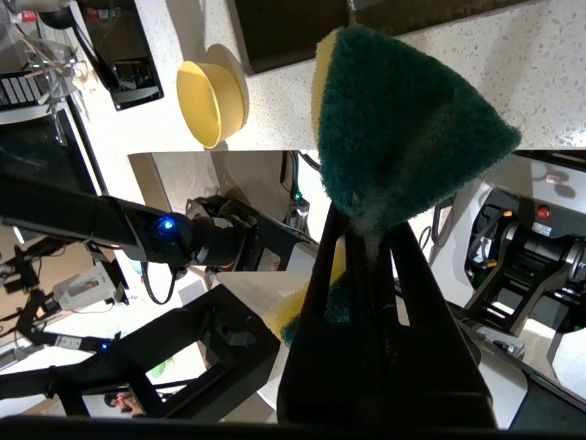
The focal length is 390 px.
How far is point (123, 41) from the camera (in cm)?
99.4
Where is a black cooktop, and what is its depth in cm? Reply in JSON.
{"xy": [280, 26], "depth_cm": 55.2}
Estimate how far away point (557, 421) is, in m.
0.369
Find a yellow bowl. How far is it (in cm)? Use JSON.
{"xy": [204, 115], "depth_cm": 58.8}
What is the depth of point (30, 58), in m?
1.074
